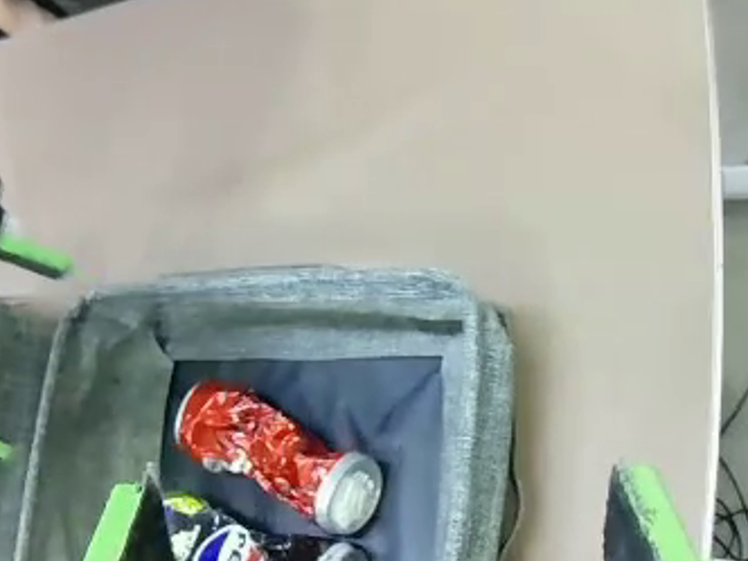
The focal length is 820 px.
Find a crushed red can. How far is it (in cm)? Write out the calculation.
Pixel: (230, 431)
Edge pixels: (262, 487), (296, 421)
Size in the image = sqrt((296 - 262)**2 + (487 - 421)**2) = 74 px
Actual size ~ 4.4 cm
Depth = focal length * actual size / size in the image = 820 * 4.4 / 74 = 48.8 cm
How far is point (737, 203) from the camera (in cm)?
136.7
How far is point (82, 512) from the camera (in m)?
0.521
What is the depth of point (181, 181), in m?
0.626
